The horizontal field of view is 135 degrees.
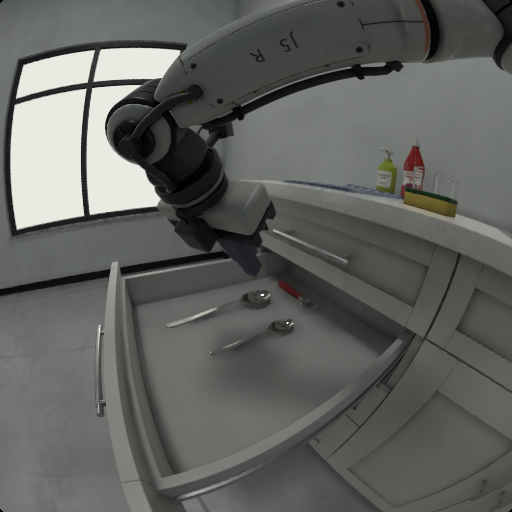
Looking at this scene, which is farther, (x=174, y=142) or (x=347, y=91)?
(x=347, y=91)

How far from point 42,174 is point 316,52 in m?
2.35

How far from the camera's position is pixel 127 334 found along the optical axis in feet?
0.93

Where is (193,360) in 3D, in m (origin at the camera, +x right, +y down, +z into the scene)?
(-0.111, 0.186, 0.345)

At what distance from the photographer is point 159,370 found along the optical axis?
1.020ft

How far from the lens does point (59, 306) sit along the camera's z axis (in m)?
1.24

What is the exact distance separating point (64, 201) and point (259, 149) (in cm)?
182.2

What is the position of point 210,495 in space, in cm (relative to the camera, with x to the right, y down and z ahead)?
(-15.8, 82.9, 40.5)

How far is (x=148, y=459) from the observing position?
12.1 cm

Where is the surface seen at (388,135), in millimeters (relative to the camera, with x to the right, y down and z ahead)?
(561, -510, 699)

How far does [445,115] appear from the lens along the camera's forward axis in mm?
458

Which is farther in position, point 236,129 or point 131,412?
point 236,129

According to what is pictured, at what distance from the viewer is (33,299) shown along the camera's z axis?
121.5cm

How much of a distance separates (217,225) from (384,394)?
0.42m

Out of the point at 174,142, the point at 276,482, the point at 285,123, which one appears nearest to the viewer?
the point at 174,142

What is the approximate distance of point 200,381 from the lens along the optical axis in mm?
304

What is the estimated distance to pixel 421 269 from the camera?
25.3cm

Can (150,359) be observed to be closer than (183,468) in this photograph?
No

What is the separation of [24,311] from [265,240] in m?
2.12

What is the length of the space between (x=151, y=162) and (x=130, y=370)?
247 mm

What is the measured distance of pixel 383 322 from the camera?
1.387ft

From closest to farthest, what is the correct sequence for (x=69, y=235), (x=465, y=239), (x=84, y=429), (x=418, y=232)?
(x=465, y=239) → (x=418, y=232) → (x=84, y=429) → (x=69, y=235)

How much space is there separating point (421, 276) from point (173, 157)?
34.2 centimetres
